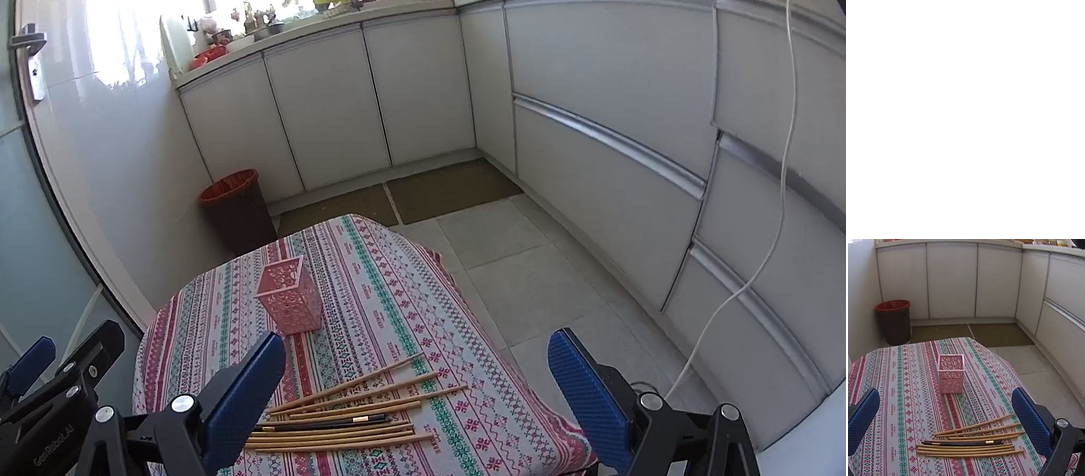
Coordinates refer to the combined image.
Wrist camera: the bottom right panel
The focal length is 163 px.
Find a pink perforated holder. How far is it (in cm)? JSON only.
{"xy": [951, 373], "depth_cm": 44.2}
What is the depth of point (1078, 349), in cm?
66.5
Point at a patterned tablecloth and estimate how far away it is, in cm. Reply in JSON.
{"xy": [904, 409], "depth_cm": 43.8}
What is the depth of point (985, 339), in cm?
126.4
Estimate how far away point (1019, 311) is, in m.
1.348
